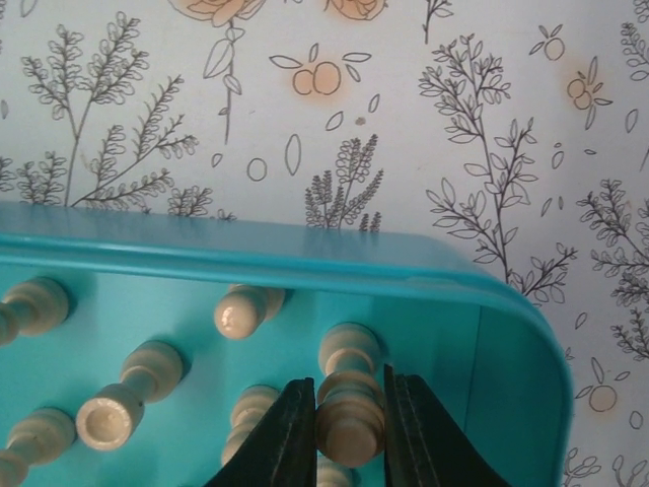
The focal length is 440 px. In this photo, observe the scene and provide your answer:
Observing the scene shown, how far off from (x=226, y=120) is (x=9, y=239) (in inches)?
2.54

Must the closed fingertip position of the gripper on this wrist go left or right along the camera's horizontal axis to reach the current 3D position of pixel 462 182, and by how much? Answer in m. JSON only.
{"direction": "right", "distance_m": 0.033}

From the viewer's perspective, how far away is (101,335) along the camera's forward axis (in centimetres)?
13.2

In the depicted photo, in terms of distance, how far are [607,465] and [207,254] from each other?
0.15 metres

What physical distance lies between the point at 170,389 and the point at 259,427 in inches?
2.68

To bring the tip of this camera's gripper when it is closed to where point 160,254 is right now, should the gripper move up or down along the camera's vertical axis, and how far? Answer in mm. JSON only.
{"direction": "up", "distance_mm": 33}

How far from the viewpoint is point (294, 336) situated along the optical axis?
0.427 ft

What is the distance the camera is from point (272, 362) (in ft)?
0.43

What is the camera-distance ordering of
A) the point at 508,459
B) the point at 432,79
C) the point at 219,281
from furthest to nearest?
the point at 432,79 → the point at 508,459 → the point at 219,281

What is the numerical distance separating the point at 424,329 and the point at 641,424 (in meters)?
0.08

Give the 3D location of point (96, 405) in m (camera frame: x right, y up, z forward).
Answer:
(-0.053, -0.038, 0.103)

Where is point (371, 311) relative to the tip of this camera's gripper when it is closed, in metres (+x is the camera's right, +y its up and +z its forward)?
(0.007, 0.015, 0.034)

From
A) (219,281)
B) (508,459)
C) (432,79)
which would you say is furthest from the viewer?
(432,79)

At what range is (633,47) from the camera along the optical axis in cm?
11.7

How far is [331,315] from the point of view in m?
0.13

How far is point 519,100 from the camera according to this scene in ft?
0.40

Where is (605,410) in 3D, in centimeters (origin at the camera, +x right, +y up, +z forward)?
(9.0, -5.3, 13.3)

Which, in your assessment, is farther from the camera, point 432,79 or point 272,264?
point 432,79

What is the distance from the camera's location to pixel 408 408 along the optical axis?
0.08 meters

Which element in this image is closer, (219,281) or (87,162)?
(219,281)

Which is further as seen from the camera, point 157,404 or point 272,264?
point 157,404

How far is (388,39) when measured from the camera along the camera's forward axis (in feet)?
0.39

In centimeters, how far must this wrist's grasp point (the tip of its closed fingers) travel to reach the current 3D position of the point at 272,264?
4.0

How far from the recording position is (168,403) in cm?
13.5

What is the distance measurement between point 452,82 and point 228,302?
8.5cm

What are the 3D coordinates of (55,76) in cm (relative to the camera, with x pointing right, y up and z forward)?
(-7.5, 4.6, 12.5)
